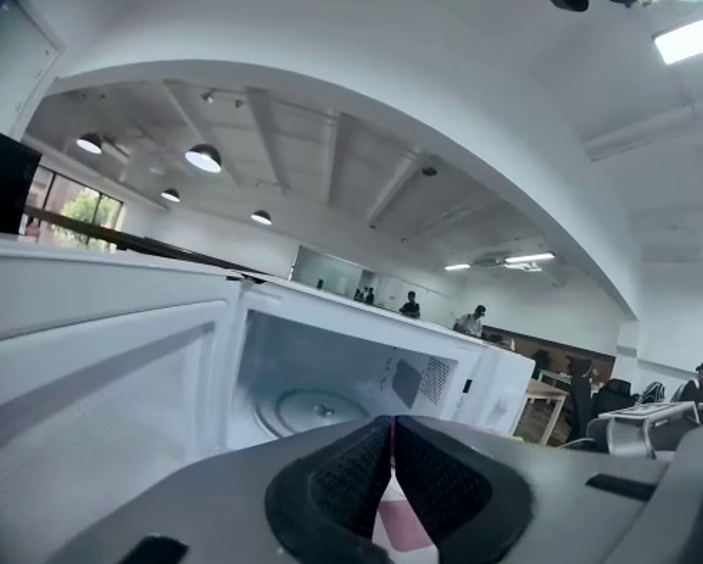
The turntable at [316, 407] and the point at [486, 390]: distance, in mm? Answer in JSON. -> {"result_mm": 295}
The point at [226, 381] and the point at [239, 394]: distance, in mm? Answer in JSON. -> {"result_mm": 149}
The point at [584, 341] and the point at [490, 173]: distance, in mm? Answer in JSON. -> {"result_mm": 4219}
The point at [200, 380] and the point at [587, 333]: distance, in mm? Answer in JSON. -> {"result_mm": 5366}
Identify whichever of the point at [584, 341] and the turntable at [316, 407] lies farther from the camera. Answer in JSON. -> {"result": "point at [584, 341]"}
Where along the depth axis is the point at [587, 333], counting from the camera, in mm? Answer in JSON. -> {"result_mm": 2659}
